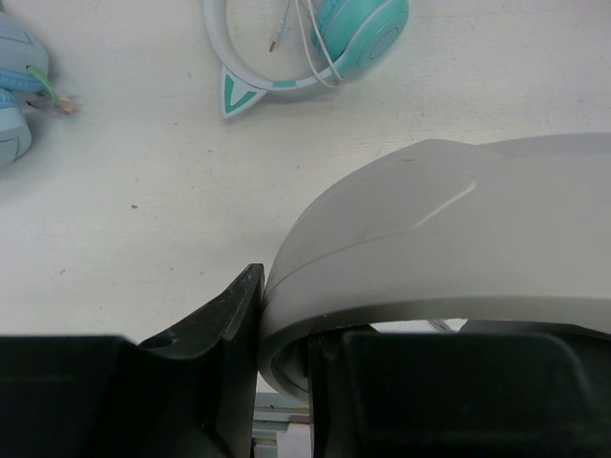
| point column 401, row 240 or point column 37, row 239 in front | point column 401, row 240 |
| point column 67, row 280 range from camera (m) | 0.432 |
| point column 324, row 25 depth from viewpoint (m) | 0.309 |
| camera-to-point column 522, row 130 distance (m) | 0.355 |
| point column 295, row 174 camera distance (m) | 0.387 |
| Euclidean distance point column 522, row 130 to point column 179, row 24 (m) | 0.360 |
